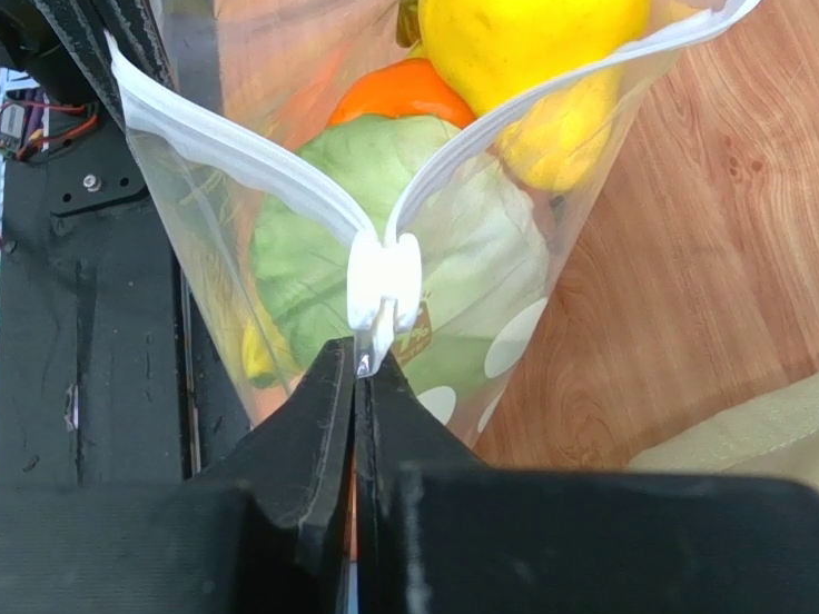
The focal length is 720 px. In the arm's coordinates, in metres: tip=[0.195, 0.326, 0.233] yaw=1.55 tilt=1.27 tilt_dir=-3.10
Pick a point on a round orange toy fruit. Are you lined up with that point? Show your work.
Round orange toy fruit: pixel (398, 90)
Where the gripper would land if lowered vertically: (450, 475)
Gap right in the picture ≈ 0.005 m (measured in the arm's xy plane; from this camera angle, the point appears left of the landing spot)
Gap up in the picture ≈ 0.104 m
Picture right, in the arm's axes = (cos(yaw), sin(yaw)) = (cos(1.55), sin(1.55)) = (0.021, 1.000)
Picture up, in the arm's axes = (-sin(yaw), cos(yaw)) = (-1.000, 0.021)
Move = gap right × picture right + gap up × picture up = 0.005 × (0.021, 1.000) + 0.104 × (-1.000, 0.021) = (-0.104, 0.007) m
New position = tip + move = (0.195, 0.326) + (-0.104, 0.007) = (0.091, 0.333) m
Distance to move = √((-0.104)² + 0.007²) = 0.104 m
Lined up (within 0.02 m)? 0.104 ≥ 0.02, so no
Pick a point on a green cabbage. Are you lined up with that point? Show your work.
Green cabbage: pixel (348, 149)
Where the gripper would land if lowered vertically: (450, 475)
Gap right in the picture ≈ -0.008 m
Gap up in the picture ≈ 0.074 m
Picture right, in the arm's axes = (cos(yaw), sin(yaw)) = (cos(1.55), sin(1.55)) = (0.021, 1.000)
Picture up, in the arm's axes = (-sin(yaw), cos(yaw)) = (-1.000, 0.021)
Move = gap right × picture right + gap up × picture up = -0.008 × (0.021, 1.000) + 0.074 × (-1.000, 0.021) = (-0.074, -0.006) m
New position = tip + move = (0.195, 0.326) + (-0.074, -0.006) = (0.121, 0.320) m
Distance to move = √((-0.074)² + (-0.006)²) = 0.074 m
Lined up (within 0.02 m)? 0.074 ≥ 0.02, so no
